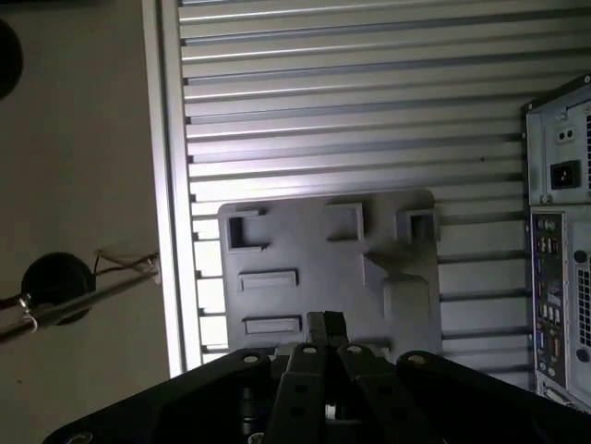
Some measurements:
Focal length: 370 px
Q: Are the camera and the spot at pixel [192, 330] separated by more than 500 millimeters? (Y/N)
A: N
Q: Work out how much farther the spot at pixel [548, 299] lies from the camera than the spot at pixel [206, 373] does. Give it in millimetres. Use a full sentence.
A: Relative to the spot at pixel [206, 373], the spot at pixel [548, 299] is further back by 234 millimeters.
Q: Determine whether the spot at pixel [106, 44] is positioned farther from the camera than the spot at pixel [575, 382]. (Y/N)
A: Y
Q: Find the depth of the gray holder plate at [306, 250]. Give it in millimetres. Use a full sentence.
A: The camera is separated from the gray holder plate at [306, 250] by 365 millimeters.
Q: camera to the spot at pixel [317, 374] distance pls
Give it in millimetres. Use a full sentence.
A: Along the camera's viewing axis, the spot at pixel [317, 374] is 96 millimeters out.
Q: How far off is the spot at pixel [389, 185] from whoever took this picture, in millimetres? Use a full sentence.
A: The camera's distance to the spot at pixel [389, 185] comes out to 368 millimeters.
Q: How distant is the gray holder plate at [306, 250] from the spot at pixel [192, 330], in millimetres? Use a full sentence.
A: The Euclidean distance from the spot at pixel [192, 330] to the gray holder plate at [306, 250] measures 146 millimeters.
